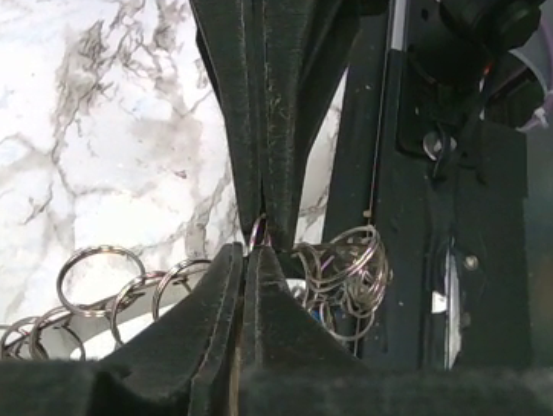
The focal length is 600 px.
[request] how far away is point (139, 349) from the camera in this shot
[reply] 8.4 cm.
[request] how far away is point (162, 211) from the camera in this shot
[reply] 41.5 cm.
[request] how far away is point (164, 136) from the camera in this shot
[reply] 44.1 cm.
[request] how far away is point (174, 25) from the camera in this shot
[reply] 49.1 cm.
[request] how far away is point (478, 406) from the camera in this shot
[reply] 3.2 cm.
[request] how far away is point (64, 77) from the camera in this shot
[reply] 44.6 cm.
